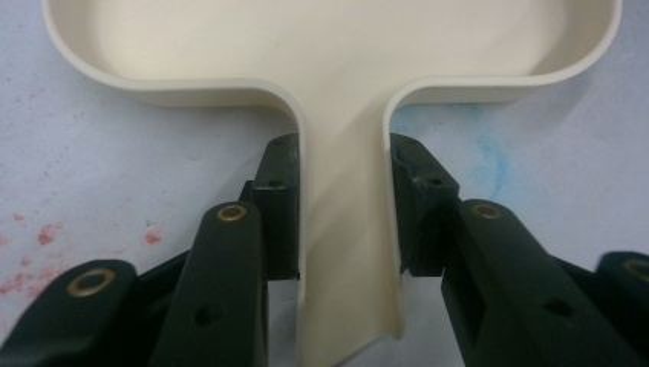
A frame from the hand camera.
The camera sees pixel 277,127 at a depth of 11 centimeters.
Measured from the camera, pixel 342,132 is 10 centimeters away.
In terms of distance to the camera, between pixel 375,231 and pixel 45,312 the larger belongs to pixel 375,231.
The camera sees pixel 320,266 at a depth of 9 centimeters.
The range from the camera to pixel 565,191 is 11 centimeters.
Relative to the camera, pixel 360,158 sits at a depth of 10 centimeters.
